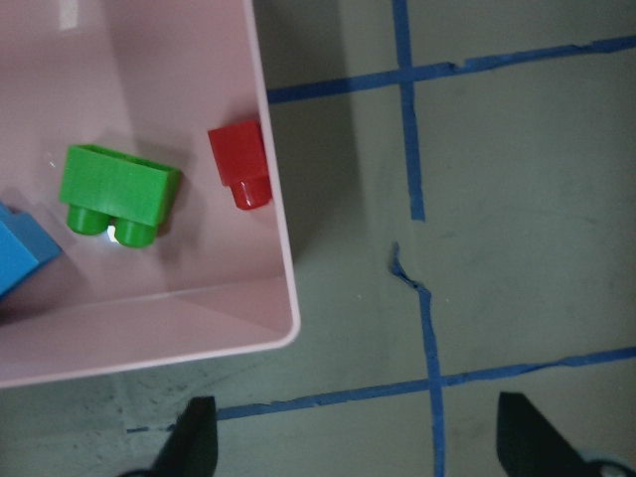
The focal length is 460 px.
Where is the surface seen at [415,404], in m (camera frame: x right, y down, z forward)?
(0.078, 0.135, 0.374)

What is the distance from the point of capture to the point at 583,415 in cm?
38.1

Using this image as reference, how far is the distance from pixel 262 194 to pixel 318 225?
0.180 feet

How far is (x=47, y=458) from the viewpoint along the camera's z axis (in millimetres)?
376

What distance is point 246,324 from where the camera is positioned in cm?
27.7

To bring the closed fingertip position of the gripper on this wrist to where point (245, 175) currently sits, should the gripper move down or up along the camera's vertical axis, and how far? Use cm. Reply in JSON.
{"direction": "up", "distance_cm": 9.8}

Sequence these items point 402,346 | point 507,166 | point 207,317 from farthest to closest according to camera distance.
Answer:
point 402,346
point 507,166
point 207,317

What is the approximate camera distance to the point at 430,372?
369mm

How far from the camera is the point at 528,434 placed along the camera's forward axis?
12.3 cm

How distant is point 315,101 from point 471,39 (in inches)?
4.53

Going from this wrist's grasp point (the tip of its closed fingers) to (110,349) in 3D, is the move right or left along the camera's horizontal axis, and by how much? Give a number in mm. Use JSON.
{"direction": "left", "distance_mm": 135}

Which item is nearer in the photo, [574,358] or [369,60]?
[369,60]

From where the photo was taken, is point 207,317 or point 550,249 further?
point 550,249

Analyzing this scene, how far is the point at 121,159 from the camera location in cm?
29.4

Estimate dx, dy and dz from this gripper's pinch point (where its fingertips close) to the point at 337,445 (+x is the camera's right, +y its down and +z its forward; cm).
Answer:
(0.2, 11.3, 22.0)

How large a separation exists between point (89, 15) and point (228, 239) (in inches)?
6.89

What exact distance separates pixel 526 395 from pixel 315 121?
27.5 cm

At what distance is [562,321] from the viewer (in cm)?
36.2

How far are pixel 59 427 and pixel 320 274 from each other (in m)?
0.246

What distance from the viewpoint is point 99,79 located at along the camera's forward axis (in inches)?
12.34

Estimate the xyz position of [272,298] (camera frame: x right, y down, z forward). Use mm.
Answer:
(-32, 40, 311)

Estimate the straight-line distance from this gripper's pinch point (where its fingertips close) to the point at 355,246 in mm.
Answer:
193

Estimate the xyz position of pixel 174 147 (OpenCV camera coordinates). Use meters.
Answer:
(-0.102, -0.064, 0.325)

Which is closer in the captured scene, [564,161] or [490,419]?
[564,161]

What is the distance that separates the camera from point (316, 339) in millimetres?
360

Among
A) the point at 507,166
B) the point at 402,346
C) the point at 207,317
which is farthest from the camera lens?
the point at 402,346
